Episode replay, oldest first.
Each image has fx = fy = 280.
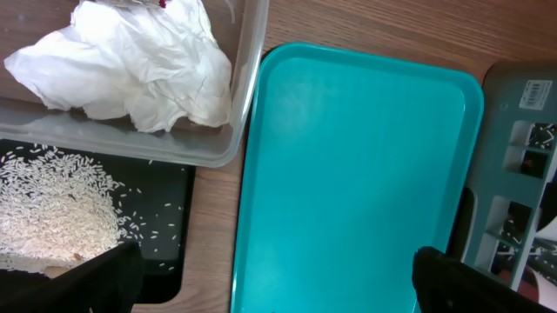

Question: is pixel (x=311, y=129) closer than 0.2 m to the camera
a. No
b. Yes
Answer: a. No

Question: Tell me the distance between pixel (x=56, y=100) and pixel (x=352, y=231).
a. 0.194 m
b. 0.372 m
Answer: b. 0.372 m

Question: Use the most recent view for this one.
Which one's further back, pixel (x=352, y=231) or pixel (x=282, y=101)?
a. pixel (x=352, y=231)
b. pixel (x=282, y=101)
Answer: a. pixel (x=352, y=231)

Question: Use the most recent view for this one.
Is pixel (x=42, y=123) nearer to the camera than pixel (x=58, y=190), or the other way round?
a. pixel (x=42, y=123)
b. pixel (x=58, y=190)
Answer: a. pixel (x=42, y=123)

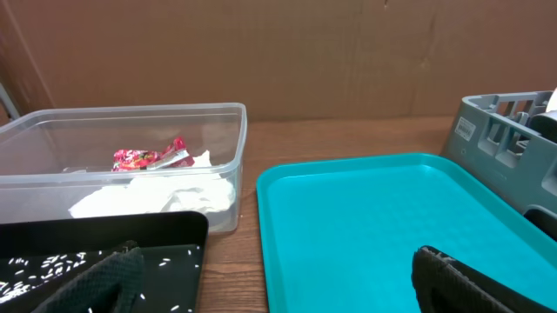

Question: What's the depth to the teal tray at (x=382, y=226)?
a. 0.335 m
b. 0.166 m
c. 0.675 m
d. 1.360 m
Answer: a. 0.335 m

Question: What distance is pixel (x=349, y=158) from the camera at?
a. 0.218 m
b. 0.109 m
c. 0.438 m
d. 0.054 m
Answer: c. 0.438 m

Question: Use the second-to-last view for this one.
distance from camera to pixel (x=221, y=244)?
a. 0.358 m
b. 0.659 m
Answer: a. 0.358 m

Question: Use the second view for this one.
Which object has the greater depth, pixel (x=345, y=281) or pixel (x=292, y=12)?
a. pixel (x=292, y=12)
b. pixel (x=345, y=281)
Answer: a. pixel (x=292, y=12)

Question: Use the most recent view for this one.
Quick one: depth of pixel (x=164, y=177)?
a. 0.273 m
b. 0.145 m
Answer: a. 0.273 m

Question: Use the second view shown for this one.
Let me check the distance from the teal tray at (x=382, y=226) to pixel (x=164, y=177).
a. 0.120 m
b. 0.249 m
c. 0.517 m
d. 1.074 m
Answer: b. 0.249 m

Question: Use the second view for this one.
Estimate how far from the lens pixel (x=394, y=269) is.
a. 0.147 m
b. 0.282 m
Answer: b. 0.282 m

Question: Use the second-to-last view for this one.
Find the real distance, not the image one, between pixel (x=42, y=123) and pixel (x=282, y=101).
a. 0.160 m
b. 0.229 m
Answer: b. 0.229 m

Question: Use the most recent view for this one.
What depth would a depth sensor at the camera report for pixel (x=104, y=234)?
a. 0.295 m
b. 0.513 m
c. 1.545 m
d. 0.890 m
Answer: a. 0.295 m

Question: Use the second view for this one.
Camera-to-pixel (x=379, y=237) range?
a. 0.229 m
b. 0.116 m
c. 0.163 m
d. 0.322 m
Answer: d. 0.322 m

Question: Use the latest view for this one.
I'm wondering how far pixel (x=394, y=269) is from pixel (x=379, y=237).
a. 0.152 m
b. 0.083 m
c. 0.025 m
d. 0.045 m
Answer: d. 0.045 m

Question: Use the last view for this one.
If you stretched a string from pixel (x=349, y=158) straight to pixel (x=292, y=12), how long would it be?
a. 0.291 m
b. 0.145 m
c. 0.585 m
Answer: a. 0.291 m

